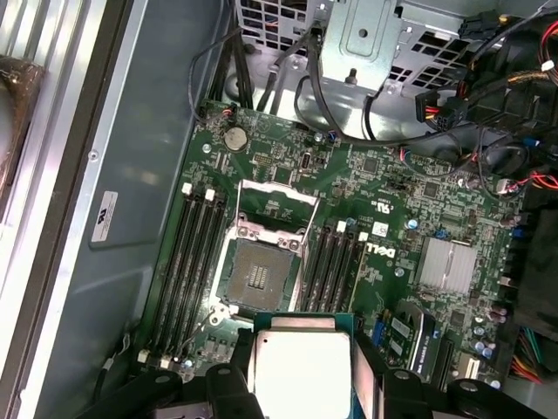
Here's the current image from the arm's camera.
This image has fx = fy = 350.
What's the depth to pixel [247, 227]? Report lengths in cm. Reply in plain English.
From the lens, pixel [247, 227] is about 30.1 cm away.
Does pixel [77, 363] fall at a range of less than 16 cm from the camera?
Nope
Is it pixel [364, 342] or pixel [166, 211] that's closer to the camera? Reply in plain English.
Of pixel [166, 211] and pixel [364, 342], the one nearer the lens is pixel [364, 342].
